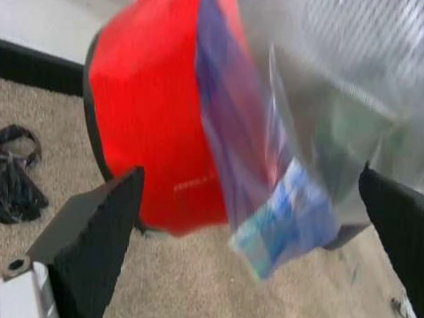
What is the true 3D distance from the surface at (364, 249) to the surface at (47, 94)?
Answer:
~99.4 cm
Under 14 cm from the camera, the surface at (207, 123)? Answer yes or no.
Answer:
no
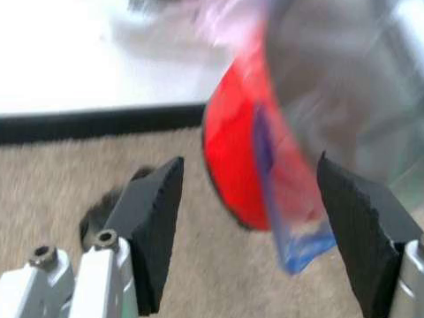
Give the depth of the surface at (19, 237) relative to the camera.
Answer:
~42.8 cm
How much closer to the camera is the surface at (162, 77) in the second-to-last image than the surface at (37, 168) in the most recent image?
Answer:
29.1 cm
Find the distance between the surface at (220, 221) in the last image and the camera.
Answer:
~54.1 cm
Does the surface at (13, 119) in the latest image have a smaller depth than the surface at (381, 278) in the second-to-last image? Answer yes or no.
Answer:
yes
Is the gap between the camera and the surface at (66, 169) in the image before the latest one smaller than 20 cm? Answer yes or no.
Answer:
no
